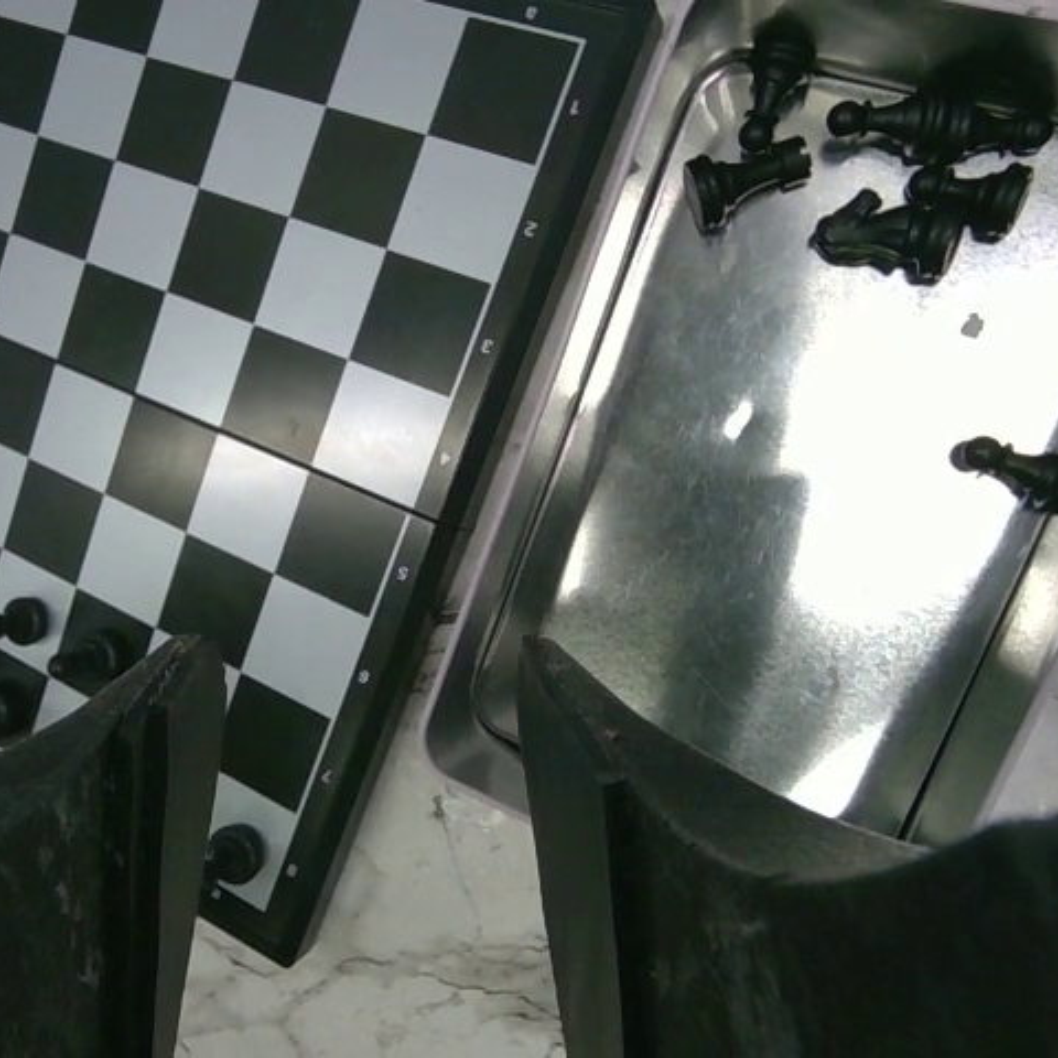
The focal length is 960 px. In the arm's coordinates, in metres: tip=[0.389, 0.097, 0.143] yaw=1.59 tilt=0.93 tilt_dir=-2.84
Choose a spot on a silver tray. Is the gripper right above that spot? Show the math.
Silver tray: at (805, 589)
Where the gripper would land: (542, 605)
Offset right in the picture ≈ 0.066 m
Offset up in the picture ≈ 0.005 m
Picture right, in the arm's axes = (cos(yaw), sin(yaw)) = (cos(1.59), sin(1.59)) = (-0.019, 1.000)
Picture up, in the arm's axes = (-sin(yaw), cos(yaw)) = (-1.000, -0.019)
Move = offset right * picture right + offset up * picture up = 0.066 * (-0.019, 1.000) + 0.005 * (-1.000, -0.019) = (-0.006, 0.066) m
New position = tip + move = (0.389, 0.097) + (-0.006, 0.066) = (0.383, 0.163) m
Distance to move = sqrt((-0.006)^2 + 0.066^2) = 0.066 m
Lined up (within 0.02 m)? 0.066 >= 0.02, so no
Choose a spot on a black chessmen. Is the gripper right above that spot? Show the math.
Black chessmen: at (904, 236)
Where the gripper would land: (542, 605)
Offset right in the picture ≈ 0.089 m
Offset up in the picture ≈ 0.086 m
Picture right, in the arm's axes = (cos(yaw), sin(yaw)) = (cos(1.59), sin(1.59)) = (-0.019, 1.000)
Picture up, in the arm's axes = (-sin(yaw), cos(yaw)) = (-1.000, -0.019)
Move = offset right * picture right + offset up * picture up = 0.089 * (-0.019, 1.000) + 0.086 * (-1.000, -0.019) = (-0.088, 0.087) m
New position = tip + move = (0.389, 0.097) + (-0.088, 0.087) = (0.301, 0.184) m
Distance to move = sqrt((-0.088)^2 + 0.087^2) = 0.124 m
Lined up (within 0.02 m)? 0.124 >= 0.02, so no
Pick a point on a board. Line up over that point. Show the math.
Board: at (177, 241)
Where the gripper would land: (542, 605)
Offset right in the picture ≈ -0.104 m
Offset up in the picture ≈ 0.107 m
Picture right, in the arm's axes = (cos(yaw), sin(yaw)) = (cos(1.59), sin(1.59)) = (-0.019, 1.000)
Picture up, in the arm's axes = (-sin(yaw), cos(yaw)) = (-1.000, -0.019)
Move = offset right * picture right + offset up * picture up = -0.104 * (-0.019, 1.000) + 0.107 * (-1.000, -0.019) = (-0.105, -0.106) m
New position = tip + move = (0.389, 0.097) + (-0.105, -0.106) = (0.284, -0.009) m
Distance to move = sqrt((-0.105)^2 + (-0.106)^2) = 0.149 m
Lined up before the move (within 0.02 m)? 0.149 >= 0.02, so no
